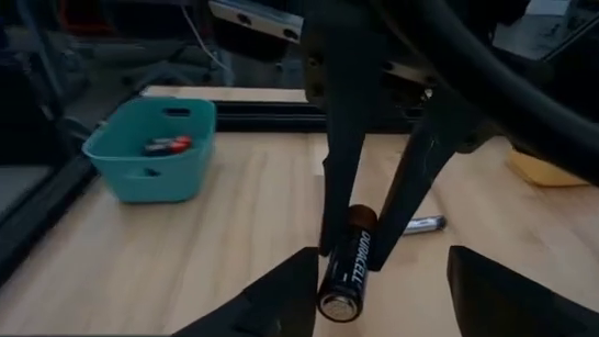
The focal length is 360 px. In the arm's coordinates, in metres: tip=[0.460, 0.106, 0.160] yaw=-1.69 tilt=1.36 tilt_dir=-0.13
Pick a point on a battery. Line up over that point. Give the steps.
Battery: pixel (341, 290)
Going straight down, the gripper lands at: (379, 270)
Gap right in the picture ≈ -0.012 m
Gap up in the picture ≈ -0.010 m
Picture right, in the arm's axes = (cos(yaw), sin(yaw)) = (cos(-1.69), sin(-1.69)) = (-0.119, -0.993)
Picture up, in the arm's axes = (-sin(yaw), cos(yaw)) = (0.993, -0.119)
Move = gap right · picture right + gap up · picture up = -0.012 · (-0.119, -0.993) + (-0.010) · (0.993, -0.119) = (-0.009, 0.013) m
Goal = tip + move = (0.460, 0.106) + (-0.009, 0.013) = (0.451, 0.119) m
Distance to move = √((-0.009)² + 0.013²) = 0.016 m
Already lined up (within 0.02 m)? 0.016 < 0.02, so yes
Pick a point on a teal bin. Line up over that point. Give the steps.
Teal bin: pixel (159, 179)
Going straight down, the gripper lands at: (379, 270)
Gap right in the picture ≈ -0.193 m
Gap up in the picture ≈ 0.226 m
Picture right, in the arm's axes = (cos(yaw), sin(yaw)) = (cos(-1.69), sin(-1.69)) = (-0.119, -0.993)
Picture up, in the arm's axes = (-sin(yaw), cos(yaw)) = (0.993, -0.119)
Move = gap right · picture right + gap up · picture up = -0.193 · (-0.119, -0.993) + 0.226 · (0.993, -0.119) = (0.247, 0.165) m
Goal = tip + move = (0.460, 0.106) + (0.247, 0.165) = (0.707, 0.271) m
Distance to move = √(0.247² + 0.165²) = 0.297 m
Already lined up (within 0.02 m)? 0.297 ≥ 0.02, so no
